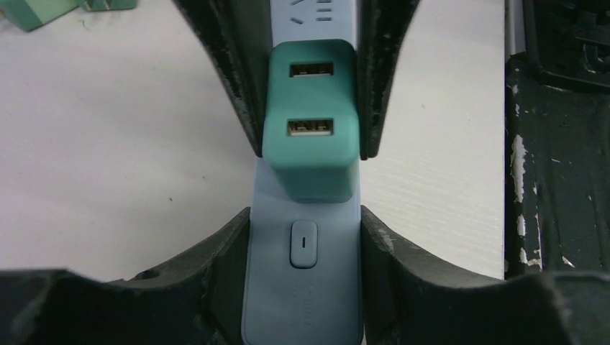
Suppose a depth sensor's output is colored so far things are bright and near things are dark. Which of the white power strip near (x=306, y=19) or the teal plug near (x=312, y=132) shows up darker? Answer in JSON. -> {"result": "the teal plug"}
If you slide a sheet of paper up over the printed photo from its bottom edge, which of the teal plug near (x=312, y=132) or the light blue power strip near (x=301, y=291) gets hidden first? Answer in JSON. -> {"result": "the light blue power strip"}
